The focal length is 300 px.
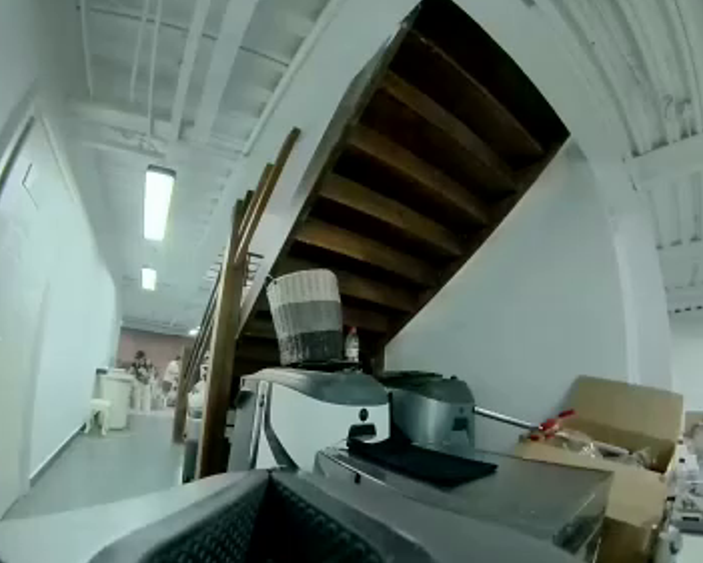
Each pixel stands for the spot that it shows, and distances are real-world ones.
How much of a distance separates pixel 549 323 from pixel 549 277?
0.28 metres

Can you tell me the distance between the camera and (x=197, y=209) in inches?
104.86

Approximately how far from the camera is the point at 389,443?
2.846 ft

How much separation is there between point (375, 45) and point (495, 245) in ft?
4.76

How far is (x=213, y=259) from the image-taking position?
3572mm

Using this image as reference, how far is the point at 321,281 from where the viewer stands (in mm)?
1403

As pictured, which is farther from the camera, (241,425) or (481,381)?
(481,381)

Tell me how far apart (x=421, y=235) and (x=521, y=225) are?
0.70m

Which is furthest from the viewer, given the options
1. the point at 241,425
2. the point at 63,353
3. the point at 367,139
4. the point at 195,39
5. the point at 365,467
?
the point at 63,353

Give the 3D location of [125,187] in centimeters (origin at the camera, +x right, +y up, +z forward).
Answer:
(-195.8, 91.3, 217.5)

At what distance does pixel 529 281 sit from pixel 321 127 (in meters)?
1.53

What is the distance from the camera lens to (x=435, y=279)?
231.4 cm

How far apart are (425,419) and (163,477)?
86.76 inches

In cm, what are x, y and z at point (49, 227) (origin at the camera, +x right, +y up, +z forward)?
(-173.6, 38.6, 122.0)

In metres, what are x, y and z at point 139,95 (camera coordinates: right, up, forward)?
(-1.070, 1.058, 1.252)

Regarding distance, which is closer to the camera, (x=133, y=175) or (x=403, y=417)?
(x=403, y=417)

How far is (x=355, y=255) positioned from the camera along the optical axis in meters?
1.84

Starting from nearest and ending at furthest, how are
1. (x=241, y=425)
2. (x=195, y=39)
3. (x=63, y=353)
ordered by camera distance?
(x=195, y=39), (x=241, y=425), (x=63, y=353)

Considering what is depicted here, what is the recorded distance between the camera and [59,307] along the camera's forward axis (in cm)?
153.6

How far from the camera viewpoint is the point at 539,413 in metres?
1.61

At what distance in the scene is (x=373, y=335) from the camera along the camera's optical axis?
8.344 ft

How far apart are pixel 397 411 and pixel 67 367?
2.68 meters

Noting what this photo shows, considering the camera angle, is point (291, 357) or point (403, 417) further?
point (403, 417)
